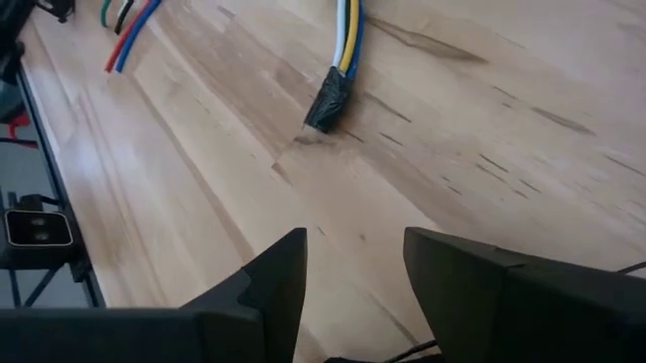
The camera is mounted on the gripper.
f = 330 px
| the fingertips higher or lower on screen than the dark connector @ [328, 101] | Lower |
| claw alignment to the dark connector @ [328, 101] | Left by 0.8 cm and up by 3.4 cm |
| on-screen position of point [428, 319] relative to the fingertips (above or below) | Below |
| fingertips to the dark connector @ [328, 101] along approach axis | 9.6 cm |
